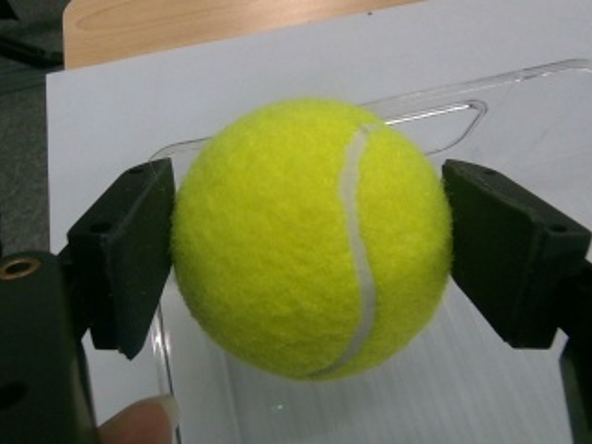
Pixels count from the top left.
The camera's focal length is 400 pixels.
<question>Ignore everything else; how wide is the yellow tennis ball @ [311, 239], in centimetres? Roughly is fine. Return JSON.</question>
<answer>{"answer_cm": 7}</answer>
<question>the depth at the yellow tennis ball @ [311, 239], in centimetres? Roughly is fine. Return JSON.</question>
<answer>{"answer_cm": 8}</answer>
